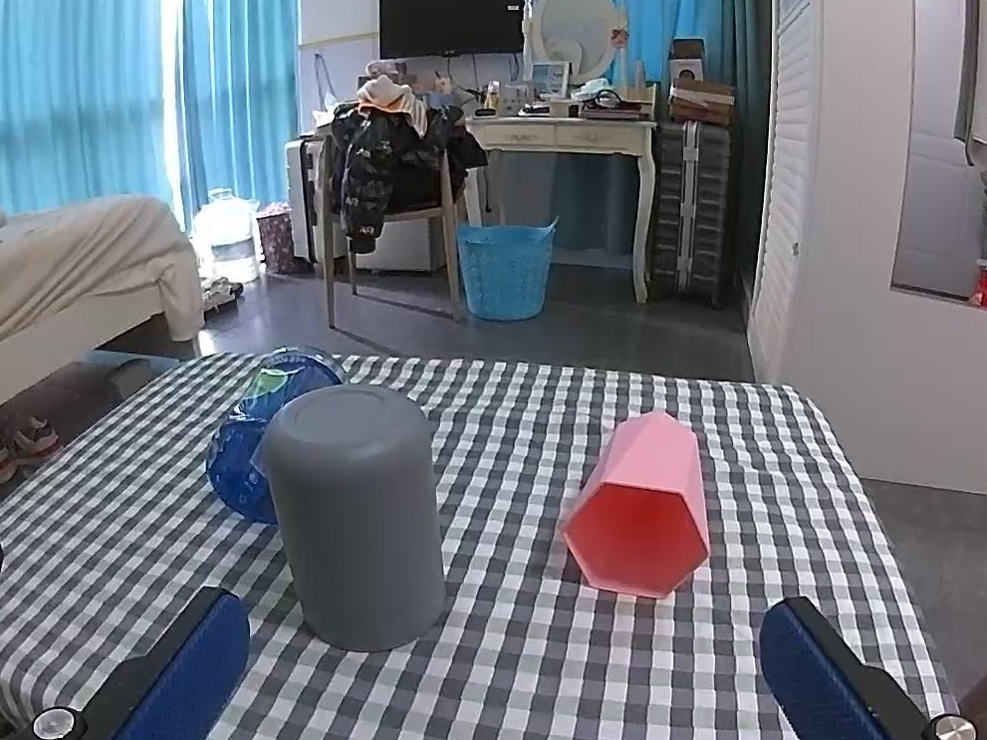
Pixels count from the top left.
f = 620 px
> If the pink hexagonal cup seen at (x=636, y=507) and the grey cup seen at (x=359, y=517) got mixed up and traded places, where would the pink hexagonal cup seen at (x=636, y=507) sit relative to the grey cup seen at (x=359, y=517) afterward, left or right?
(1) left (2) right
(1) left
> Once the image is turned upside down by a half-turn rotation, is the pink hexagonal cup seen at (x=636, y=507) on the left or right of the grey cup seen at (x=359, y=517)?
(1) right (2) left
(2) left
